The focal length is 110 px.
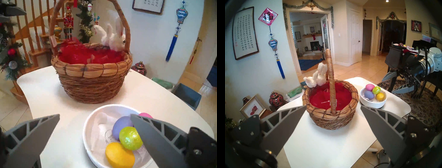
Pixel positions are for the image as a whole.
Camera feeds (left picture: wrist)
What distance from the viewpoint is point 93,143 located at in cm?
18.1

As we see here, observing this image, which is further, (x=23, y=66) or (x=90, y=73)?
(x=23, y=66)

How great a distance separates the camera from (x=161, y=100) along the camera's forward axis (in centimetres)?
35.4

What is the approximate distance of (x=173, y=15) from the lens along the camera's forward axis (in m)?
1.080

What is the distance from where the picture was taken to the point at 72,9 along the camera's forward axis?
3.524 ft

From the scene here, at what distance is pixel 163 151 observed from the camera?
64 mm

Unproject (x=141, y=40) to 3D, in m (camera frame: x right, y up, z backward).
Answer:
(0.451, 0.580, -1.404)

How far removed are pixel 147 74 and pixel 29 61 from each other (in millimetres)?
1644

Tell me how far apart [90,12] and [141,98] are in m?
1.126

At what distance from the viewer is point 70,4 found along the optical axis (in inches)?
44.06

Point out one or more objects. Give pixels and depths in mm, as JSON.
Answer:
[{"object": "low white bowl", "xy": [86, 130], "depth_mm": 181}, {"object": "brown wicker basket", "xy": [91, 86], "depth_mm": 253}]

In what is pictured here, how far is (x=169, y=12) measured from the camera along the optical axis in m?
1.087

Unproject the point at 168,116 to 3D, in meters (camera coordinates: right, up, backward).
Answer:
(0.176, -0.093, -0.298)

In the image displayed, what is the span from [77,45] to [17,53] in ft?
2.696

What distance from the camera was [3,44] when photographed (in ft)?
2.018

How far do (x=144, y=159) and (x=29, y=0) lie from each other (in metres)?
1.574

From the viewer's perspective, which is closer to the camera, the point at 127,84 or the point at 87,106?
the point at 87,106
